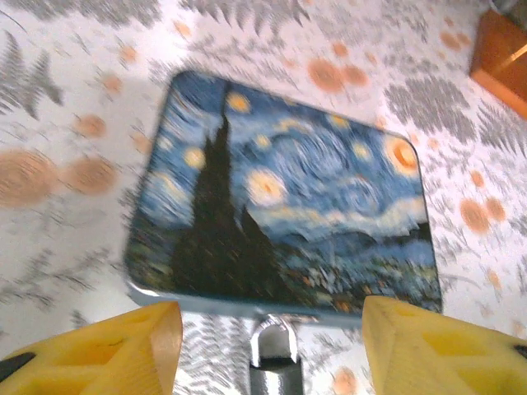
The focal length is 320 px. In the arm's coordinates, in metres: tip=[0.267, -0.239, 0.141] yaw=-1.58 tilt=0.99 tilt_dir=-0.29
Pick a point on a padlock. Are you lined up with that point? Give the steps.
Padlock: at (277, 374)
Where the gripper would land if lowered vertically: (194, 341)
Error right in the image ~ 0.042 m
Error up in the image ~ -0.019 m
Image right, in the arm's axes = (cos(yaw), sin(yaw)) = (cos(-1.58), sin(-1.58)) = (-0.009, -1.000)
Image up, in the arm's axes = (-sin(yaw), cos(yaw)) = (1.000, -0.009)
Move = error right * image right + error up * image up = 0.042 * (-0.009, -1.000) + (-0.019) * (1.000, -0.009) = (-0.019, -0.042) m
Goal = tip + move = (0.267, -0.239) + (-0.019, -0.042) = (0.248, -0.281) m
Distance to move = sqrt((-0.019)**2 + (-0.042)**2) = 0.046 m
Lined up (within 0.02 m)? 0.046 >= 0.02, so no
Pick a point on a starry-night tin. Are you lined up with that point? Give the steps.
Starry-night tin: at (281, 206)
Where the gripper would land if lowered vertically: (194, 341)
Error right in the image ~ 0.025 m
Error up in the image ~ 0.061 m
Image right, in the arm's axes = (cos(yaw), sin(yaw)) = (cos(-1.58), sin(-1.58)) = (-0.009, -1.000)
Image up, in the arm's axes = (-sin(yaw), cos(yaw)) = (1.000, -0.009)
Move = error right * image right + error up * image up = 0.025 * (-0.009, -1.000) + 0.061 * (1.000, -0.009) = (0.061, -0.026) m
Goal = tip + move = (0.267, -0.239) + (0.061, -0.026) = (0.328, -0.265) m
Distance to move = sqrt(0.061**2 + (-0.026)**2) = 0.066 m
Lined up (within 0.02 m)? 0.066 >= 0.02, so no
